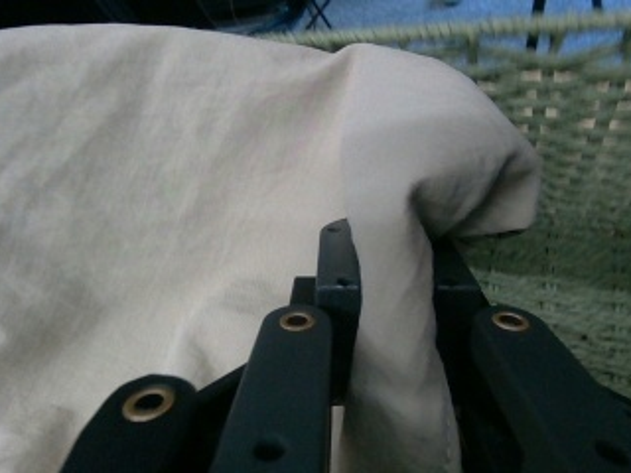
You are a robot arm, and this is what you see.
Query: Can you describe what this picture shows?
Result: A black gripper is closed around a fold of pale cloth, with a green woven surface to the right.
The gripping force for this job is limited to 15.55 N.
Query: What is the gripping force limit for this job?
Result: The gripping force limit is 15.55 N.
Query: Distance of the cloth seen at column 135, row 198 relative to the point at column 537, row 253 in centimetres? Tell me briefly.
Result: The distance is about 18.5 cm.
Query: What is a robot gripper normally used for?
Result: Grasping and holding objects.
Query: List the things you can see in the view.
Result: A pale cloth, black gripper jaws, a green woven surface, and a patch of blue in the background.
